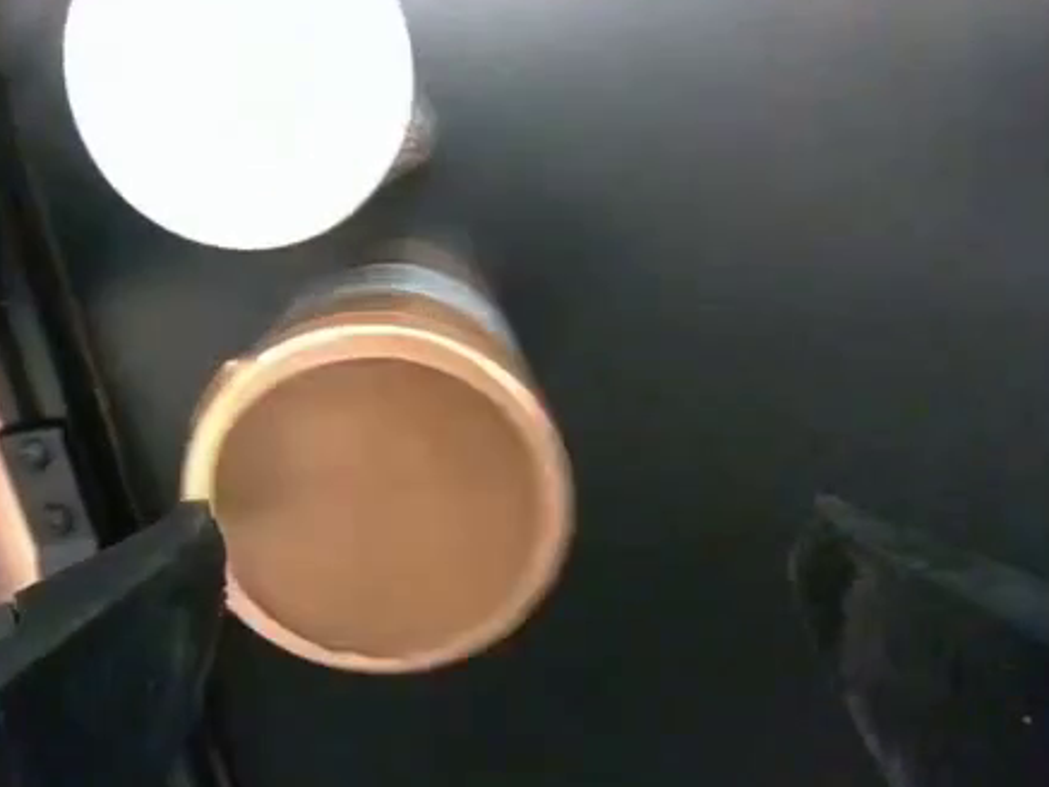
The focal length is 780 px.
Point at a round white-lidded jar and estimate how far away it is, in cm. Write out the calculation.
Location: (238, 92)
Edges: (70, 109), (414, 109)
Size in pixels = 414 − 70 = 344 px
Real size ≈ 4.6 cm
Distance from the camera = focal length × real size ÷ size in pixels = 780 × 4.6 ÷ 344 = 10.4 cm
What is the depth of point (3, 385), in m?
0.20
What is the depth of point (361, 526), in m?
0.12
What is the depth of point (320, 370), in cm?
11.2
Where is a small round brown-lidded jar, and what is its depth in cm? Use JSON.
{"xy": [378, 495], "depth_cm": 11.8}
